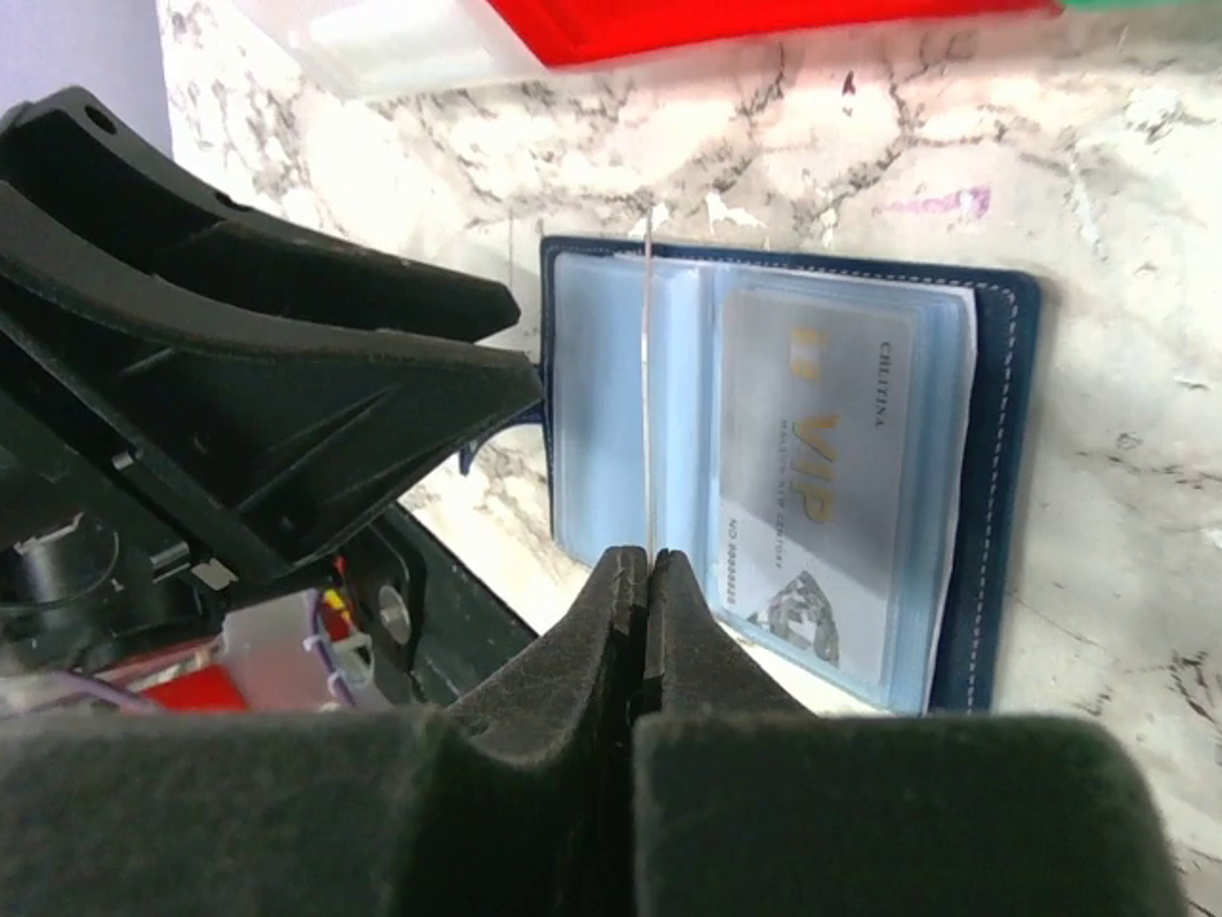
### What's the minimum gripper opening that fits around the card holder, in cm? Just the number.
10

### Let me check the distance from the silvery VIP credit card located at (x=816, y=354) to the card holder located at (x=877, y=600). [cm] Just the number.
6

